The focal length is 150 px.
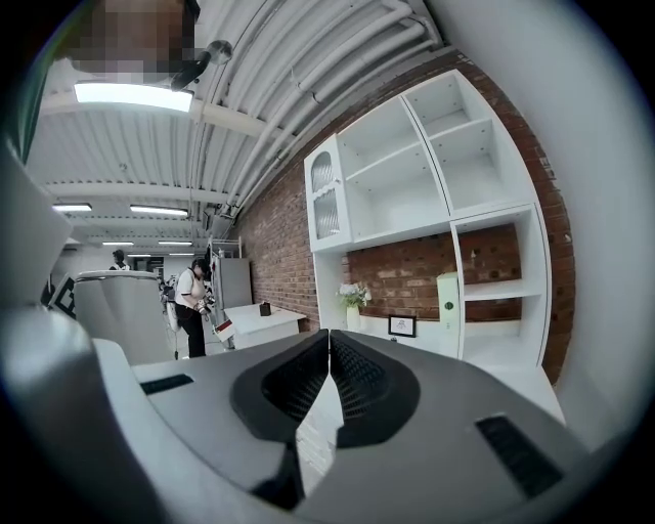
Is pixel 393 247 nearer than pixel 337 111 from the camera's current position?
Yes

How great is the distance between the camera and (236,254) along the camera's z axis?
3494 millimetres

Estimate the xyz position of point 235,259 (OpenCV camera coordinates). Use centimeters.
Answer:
(-165.6, 9.6, 248.1)

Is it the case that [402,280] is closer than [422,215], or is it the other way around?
[422,215]

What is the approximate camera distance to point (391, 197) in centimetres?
83.2

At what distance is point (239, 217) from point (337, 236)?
354.4 centimetres

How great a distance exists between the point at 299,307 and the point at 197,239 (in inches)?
193.08

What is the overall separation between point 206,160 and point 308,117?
1.79 metres

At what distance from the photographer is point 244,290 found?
248.1 cm

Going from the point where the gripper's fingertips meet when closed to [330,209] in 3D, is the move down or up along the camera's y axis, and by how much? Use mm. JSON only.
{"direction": "up", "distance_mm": 297}

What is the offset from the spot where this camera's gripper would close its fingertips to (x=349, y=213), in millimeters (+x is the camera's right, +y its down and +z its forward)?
(102, -251, 628)

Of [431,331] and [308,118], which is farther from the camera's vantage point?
[308,118]

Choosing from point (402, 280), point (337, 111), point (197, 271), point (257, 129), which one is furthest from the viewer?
point (197, 271)

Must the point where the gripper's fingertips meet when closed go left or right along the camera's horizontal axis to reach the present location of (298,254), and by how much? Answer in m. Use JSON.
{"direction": "left", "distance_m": 0.326}

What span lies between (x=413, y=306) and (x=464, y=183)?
70.3 cm

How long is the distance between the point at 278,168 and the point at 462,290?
2368 millimetres

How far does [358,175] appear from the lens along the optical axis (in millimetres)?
721

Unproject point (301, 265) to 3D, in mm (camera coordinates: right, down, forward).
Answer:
(-292, 118, 1563)

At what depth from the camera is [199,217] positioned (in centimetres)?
351.9

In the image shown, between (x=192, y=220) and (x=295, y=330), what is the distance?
4.39 metres

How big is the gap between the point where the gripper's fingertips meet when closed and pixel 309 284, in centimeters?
139.8

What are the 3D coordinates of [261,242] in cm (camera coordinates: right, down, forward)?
(-109.4, -19.1, 234.9)

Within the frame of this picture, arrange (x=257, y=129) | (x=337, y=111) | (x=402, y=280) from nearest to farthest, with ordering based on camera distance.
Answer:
(x=402, y=280) → (x=337, y=111) → (x=257, y=129)

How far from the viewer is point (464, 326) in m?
0.39

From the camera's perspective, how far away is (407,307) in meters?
0.83

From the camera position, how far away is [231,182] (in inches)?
102.00

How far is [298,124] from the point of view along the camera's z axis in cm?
125.0
